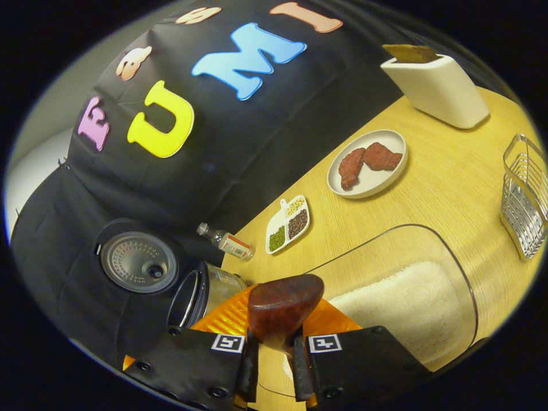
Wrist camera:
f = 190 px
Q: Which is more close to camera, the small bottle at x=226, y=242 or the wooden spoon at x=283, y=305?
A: wooden spoon
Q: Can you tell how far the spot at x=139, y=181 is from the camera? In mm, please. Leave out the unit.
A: 640
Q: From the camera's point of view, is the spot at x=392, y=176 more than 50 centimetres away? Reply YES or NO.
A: NO
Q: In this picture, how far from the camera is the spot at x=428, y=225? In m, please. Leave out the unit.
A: 0.185
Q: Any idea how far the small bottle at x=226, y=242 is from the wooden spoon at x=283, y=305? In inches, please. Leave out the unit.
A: 18.5
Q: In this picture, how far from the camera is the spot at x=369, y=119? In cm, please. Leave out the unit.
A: 51.0
